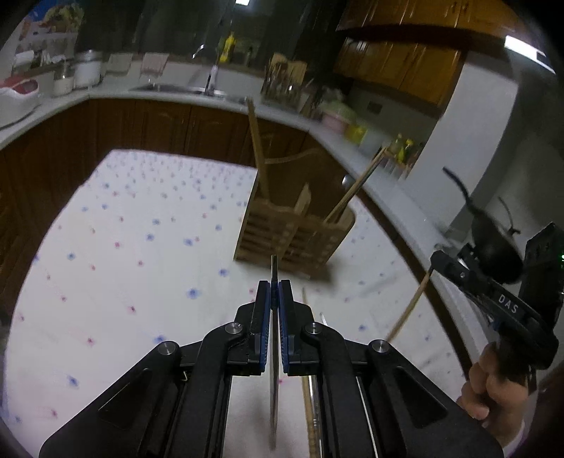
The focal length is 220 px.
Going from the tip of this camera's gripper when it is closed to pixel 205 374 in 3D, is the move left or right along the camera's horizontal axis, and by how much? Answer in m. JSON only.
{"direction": "left", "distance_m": 0.018}

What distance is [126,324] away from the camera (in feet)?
0.650

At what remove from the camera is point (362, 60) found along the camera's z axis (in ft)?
3.585

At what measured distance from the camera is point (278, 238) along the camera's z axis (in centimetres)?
30.8

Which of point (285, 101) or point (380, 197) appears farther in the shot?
point (285, 101)

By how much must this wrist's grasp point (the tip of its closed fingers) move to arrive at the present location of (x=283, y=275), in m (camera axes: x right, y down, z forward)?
(0.019, 0.036, 0.217)

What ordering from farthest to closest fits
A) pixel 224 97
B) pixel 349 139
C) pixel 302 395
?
pixel 349 139
pixel 224 97
pixel 302 395

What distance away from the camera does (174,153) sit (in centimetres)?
117.9

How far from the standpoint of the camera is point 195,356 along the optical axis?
62 mm

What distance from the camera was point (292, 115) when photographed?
1.409m

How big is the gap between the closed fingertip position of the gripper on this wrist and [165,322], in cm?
17.4

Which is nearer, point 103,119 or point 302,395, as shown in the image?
point 302,395

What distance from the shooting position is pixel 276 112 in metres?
1.307

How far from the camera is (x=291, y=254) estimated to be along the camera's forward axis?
12.91 inches

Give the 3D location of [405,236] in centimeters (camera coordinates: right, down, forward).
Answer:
(39.3, 1.3, 55.0)

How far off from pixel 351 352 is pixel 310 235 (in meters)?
0.245

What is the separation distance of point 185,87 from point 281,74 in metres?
0.718

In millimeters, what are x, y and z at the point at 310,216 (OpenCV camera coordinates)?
(51, -20, 284)

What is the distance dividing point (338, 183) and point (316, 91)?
1499 millimetres

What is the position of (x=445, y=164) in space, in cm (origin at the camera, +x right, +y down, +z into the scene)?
(74.1, -28.7, 67.5)

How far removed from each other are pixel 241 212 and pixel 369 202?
0.502m

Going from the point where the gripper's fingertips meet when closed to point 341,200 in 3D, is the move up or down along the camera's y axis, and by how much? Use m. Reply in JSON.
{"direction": "up", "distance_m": 0.081}

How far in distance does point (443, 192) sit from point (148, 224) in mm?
1005

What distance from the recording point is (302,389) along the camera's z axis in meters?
0.212

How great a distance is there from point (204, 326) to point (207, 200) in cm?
26.2

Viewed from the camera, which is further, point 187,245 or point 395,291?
point 395,291

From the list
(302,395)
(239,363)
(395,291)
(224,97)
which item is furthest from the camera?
(224,97)
